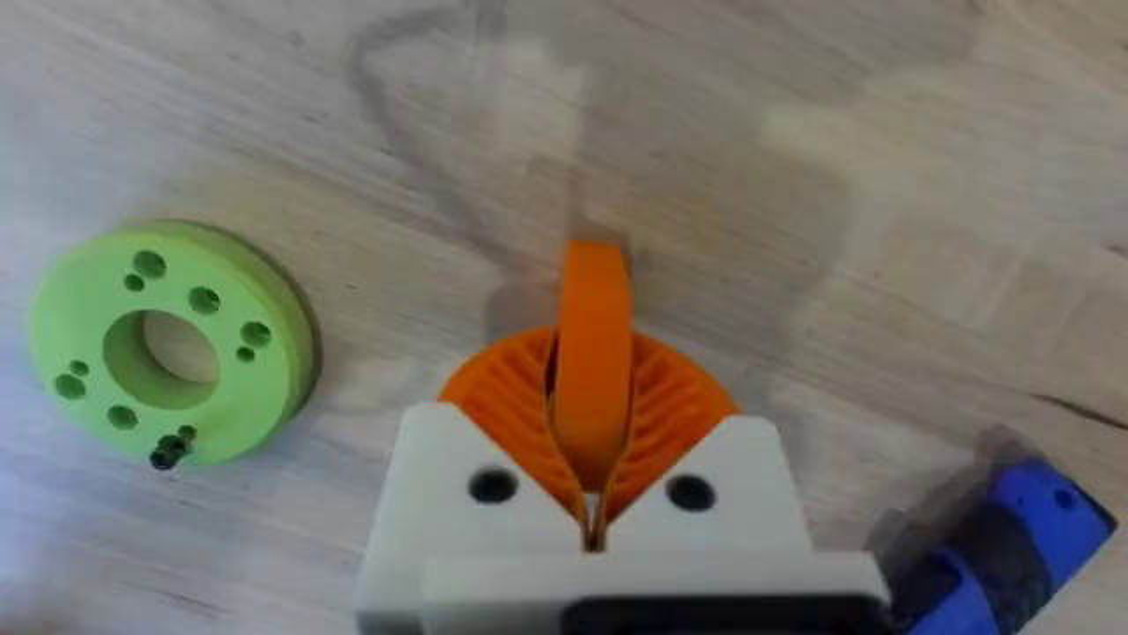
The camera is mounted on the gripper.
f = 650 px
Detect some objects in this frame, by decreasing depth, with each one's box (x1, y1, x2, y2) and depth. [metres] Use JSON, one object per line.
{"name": "blue and black tool", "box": [892, 459, 1117, 635], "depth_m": 0.260}
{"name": "green round plastic disc", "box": [30, 222, 314, 469], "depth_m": 0.216}

